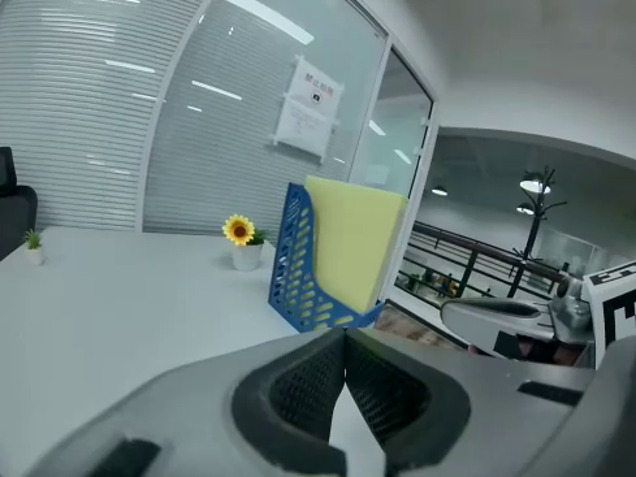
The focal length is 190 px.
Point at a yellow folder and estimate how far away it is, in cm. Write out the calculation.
Position in the image: (357, 219)
Endpoints: (328, 292), (357, 186)
Span in the image = sqrt((357 - 328)^2 + (292 - 186)^2) = 110 px
Actual span: about 21.1 cm
Depth = focal length * actual span / span in the image = 190 * 21.1 / 110 = 36.4 cm
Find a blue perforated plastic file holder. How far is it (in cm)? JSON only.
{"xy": [295, 295], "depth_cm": 41.6}
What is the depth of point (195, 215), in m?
0.764
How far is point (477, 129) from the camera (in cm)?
169.1
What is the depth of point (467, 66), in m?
1.667
